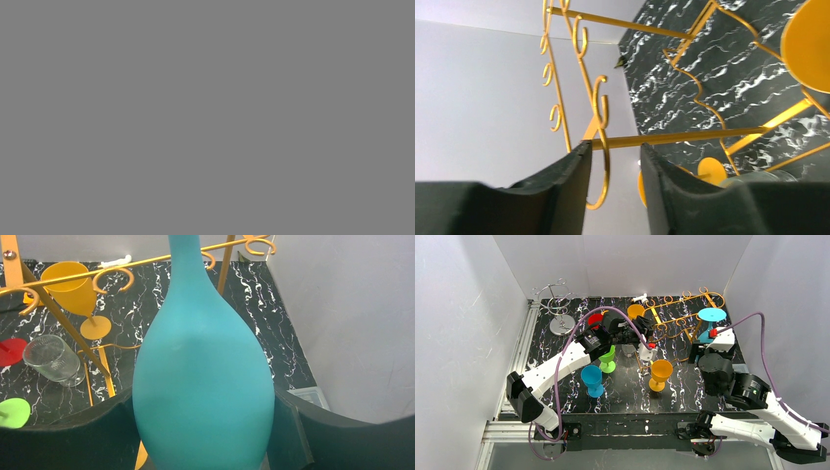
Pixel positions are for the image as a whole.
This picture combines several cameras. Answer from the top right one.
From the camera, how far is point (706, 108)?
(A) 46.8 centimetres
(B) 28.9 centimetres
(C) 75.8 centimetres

A

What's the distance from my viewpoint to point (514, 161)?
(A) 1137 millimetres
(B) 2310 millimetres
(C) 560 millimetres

C

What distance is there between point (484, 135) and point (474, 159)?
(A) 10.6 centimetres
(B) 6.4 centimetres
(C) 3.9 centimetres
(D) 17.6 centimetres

B

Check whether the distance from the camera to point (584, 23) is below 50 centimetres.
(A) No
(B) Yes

A

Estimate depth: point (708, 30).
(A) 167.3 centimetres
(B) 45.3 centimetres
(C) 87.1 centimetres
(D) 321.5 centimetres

B

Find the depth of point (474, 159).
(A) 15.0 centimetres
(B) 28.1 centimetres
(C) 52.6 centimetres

C

